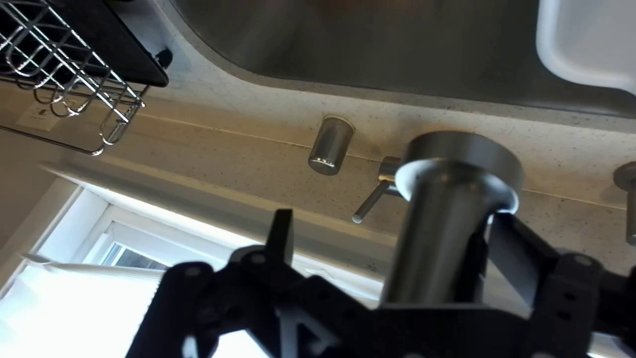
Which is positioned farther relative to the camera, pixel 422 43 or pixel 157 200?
pixel 157 200

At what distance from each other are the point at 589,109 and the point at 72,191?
80.5 cm

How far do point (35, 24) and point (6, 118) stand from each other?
2.273 feet

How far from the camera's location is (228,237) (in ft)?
1.836

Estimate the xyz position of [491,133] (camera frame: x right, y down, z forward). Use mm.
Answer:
(179, -50, 383)

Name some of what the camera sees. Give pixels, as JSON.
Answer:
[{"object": "wire rack", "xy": [64, 64]}]

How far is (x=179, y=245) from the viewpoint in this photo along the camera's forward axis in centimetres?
68.7

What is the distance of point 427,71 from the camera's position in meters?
0.405

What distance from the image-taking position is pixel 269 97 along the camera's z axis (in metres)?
0.492

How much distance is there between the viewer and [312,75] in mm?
454

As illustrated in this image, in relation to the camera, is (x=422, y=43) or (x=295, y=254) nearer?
(x=422, y=43)

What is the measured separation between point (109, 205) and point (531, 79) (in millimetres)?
766

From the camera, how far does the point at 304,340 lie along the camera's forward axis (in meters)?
0.101

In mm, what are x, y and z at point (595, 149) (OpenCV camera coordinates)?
(261, -29, 346)

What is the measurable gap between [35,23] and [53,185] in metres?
0.464

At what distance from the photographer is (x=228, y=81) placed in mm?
497

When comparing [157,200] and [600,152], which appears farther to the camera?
[157,200]

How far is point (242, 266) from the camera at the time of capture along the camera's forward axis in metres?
0.112
